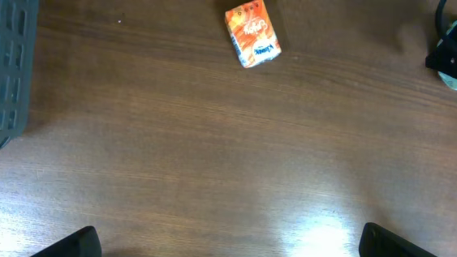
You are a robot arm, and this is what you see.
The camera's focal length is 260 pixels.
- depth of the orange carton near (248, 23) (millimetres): 340
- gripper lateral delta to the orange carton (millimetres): right 22
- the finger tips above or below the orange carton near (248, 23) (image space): below
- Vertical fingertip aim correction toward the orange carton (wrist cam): up
